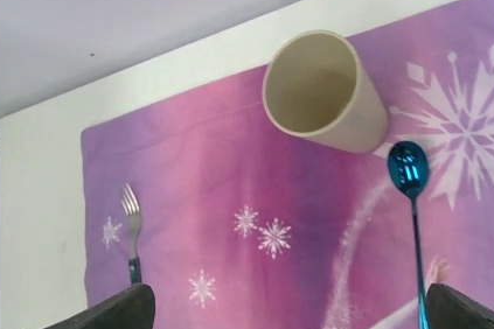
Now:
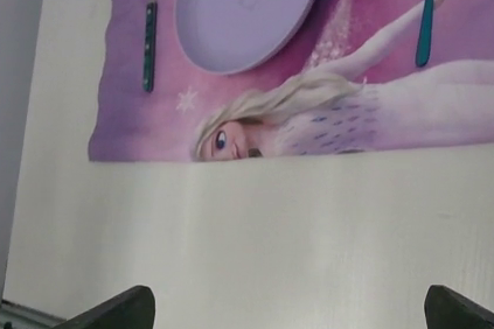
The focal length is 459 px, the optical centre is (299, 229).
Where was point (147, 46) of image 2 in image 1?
hidden
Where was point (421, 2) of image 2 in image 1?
[414, 299]
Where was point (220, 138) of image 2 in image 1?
out of view
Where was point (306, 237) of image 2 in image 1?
out of view
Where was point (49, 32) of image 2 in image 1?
[12, 265]
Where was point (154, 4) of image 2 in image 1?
[136, 259]
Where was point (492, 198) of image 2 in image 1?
out of view
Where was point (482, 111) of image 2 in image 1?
out of view
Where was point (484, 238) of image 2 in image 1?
out of view
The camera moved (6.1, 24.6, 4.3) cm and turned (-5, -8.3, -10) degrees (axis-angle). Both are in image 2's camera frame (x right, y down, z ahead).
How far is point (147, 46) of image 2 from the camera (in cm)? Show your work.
Match in image 1: hidden, so can't triangulate
Estimated depth ~ 58.1 cm
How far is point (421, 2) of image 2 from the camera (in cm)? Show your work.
Match in image 1: (414, 299)
Lens distortion: small
Corrected for the turn = (414, 299) rotated by (5, 8.3, 10) degrees = (475, 286)
Shift in y = 286 - 2 = 284 px
Pixels from centre = 286 - 229 = 57 px
Depth = (focal length * move down - pixels from centre * move ahead) / shift = (459 * 24.6 - 57 * 4.3) / 284 = (11291.4 - 245.1) / 284 = 11046.3 / 284 = 38.9 cm
